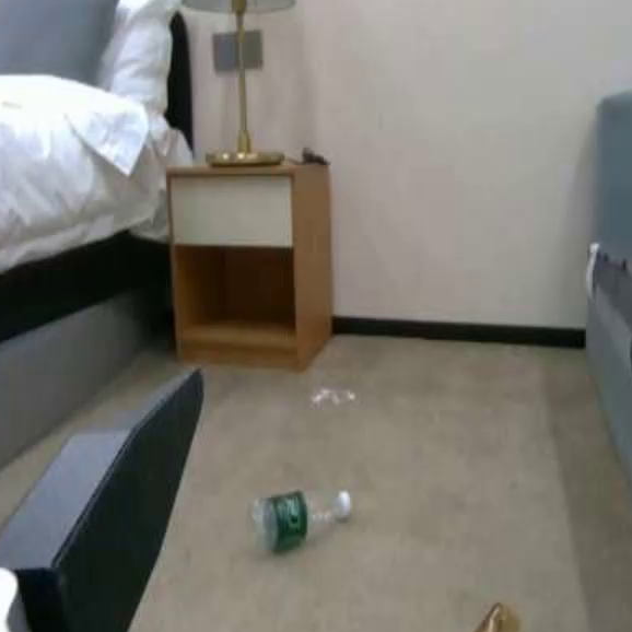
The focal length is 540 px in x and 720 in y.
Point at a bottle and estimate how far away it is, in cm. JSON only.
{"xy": [287, 519], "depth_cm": 85.1}
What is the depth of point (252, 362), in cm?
158.8
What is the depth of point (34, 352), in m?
1.17
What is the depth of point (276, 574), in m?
0.82
